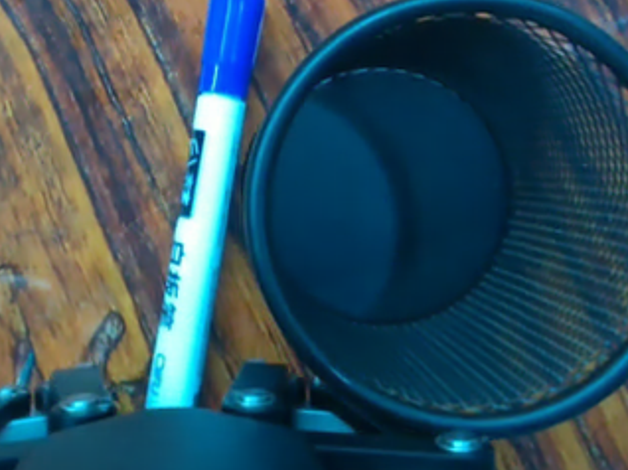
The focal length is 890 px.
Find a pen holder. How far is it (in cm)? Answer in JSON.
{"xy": [469, 176], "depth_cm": 27.2}
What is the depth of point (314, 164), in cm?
27.4
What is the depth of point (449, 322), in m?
0.255
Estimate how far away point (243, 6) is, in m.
0.262
